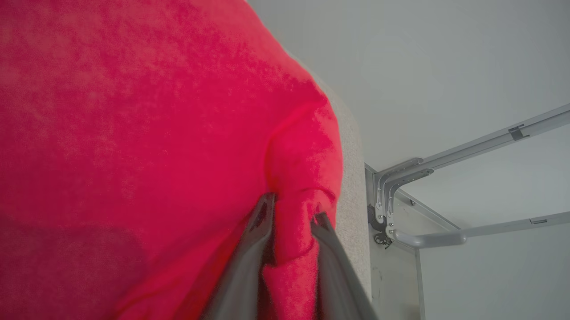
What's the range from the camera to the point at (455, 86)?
20.6 in
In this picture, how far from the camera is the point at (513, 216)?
36.3 in
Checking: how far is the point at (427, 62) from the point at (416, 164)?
14.9 in
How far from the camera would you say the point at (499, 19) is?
15.5 in
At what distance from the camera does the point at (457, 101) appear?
21.7 in
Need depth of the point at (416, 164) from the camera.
30.3 in
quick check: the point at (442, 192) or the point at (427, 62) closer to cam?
the point at (427, 62)
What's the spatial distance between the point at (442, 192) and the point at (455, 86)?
19.5 in
